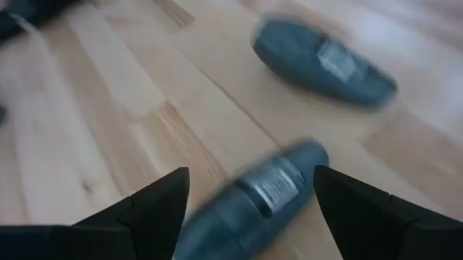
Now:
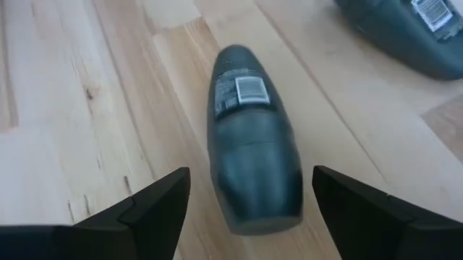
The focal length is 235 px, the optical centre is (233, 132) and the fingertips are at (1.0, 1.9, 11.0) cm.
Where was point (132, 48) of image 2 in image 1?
[116, 139]
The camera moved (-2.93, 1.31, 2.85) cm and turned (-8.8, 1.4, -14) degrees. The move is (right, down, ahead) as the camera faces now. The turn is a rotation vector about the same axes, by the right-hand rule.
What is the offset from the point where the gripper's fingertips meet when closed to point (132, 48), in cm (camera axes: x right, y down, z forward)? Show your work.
Same point in image 1: (116, 139)
Lens distortion: small
Corrected for the turn = (116, 139) rotated by (8.8, -1.4, 14) degrees = (113, 73)
Parallax in y = 73 - 48 = 25 px
Pixels from centre = 73 - 132 = -59 px
Depth = (focal length * move down - pixels from centre * move ahead) / parallax = (235 * 1.31 - (-59) * 2.85) / 25 = (307.85 - (-168.15)) / 25 = 476 / 25 = 19.0 cm
Right of the camera = (x - centre x) * depth / focal length = (132 - 233) * 19.0 / 235 = -8.2 cm
Down from the camera = (y - centre y) * depth / focal length = (48 - 132) * 19.0 / 235 = -6.8 cm
From the fingertips = (right, down, depth) - fingertips = (-8.2, -6.8, 19.0) - (1.0, 1.9, 11.0) = (-9.2, -8.7, 8.0) cm
Between the fingers? no
